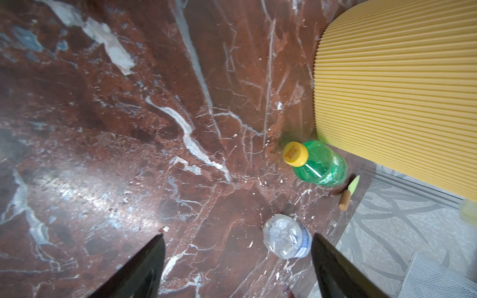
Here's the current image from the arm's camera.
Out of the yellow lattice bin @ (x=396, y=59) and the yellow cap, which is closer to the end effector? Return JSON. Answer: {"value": "yellow cap"}
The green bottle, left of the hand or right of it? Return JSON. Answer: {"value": "right"}
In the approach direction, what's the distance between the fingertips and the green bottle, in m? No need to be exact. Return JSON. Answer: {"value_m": 0.14}
